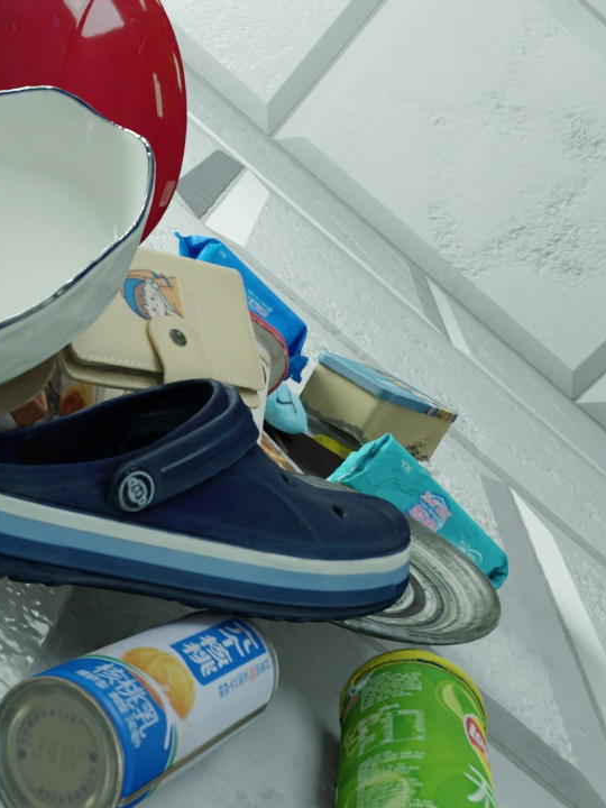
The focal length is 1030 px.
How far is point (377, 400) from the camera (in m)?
0.906
